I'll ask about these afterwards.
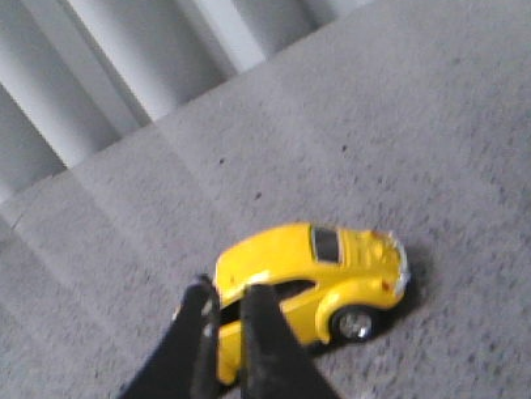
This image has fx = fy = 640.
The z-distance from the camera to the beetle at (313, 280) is twenty-four centimetres.
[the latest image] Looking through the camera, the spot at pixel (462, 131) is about thirty-two centimetres away.
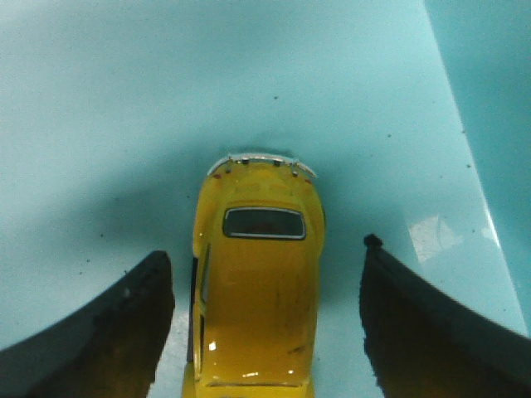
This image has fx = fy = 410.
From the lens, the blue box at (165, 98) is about fifteen centimetres away.
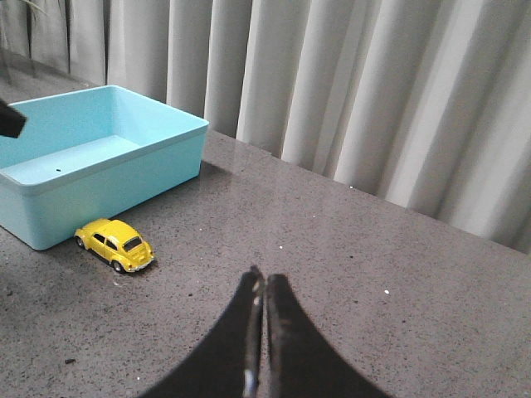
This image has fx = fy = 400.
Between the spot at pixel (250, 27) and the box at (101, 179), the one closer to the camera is the box at (101, 179).
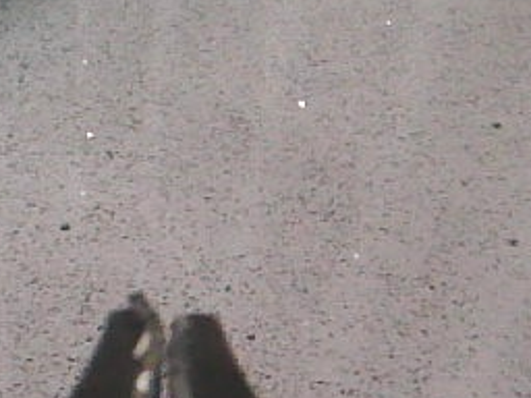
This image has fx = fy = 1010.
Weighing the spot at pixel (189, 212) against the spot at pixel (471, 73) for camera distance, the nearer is the spot at pixel (189, 212).
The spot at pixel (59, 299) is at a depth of forty-one centimetres.
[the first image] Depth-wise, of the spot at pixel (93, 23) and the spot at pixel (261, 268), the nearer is the spot at pixel (261, 268).
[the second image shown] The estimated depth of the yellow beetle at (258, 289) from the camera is twelve centimetres.
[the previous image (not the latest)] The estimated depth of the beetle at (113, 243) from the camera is forty-nine centimetres.
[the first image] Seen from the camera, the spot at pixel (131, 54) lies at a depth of sixty-five centimetres.
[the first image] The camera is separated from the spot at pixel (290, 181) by thirty-eight centimetres.
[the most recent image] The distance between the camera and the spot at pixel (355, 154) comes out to fifty-one centimetres.
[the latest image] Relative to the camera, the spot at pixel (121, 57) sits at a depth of fifty-five centimetres.
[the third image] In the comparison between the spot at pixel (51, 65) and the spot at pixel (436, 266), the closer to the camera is the spot at pixel (436, 266).
